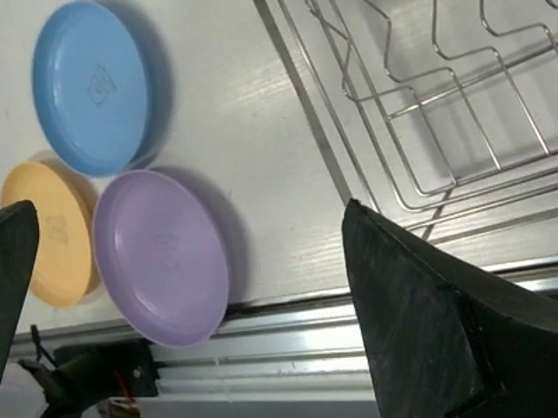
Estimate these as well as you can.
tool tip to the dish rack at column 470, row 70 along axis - 21.2 centimetres
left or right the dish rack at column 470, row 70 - right
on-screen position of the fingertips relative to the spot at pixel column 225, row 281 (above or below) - above
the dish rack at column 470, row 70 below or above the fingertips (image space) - above
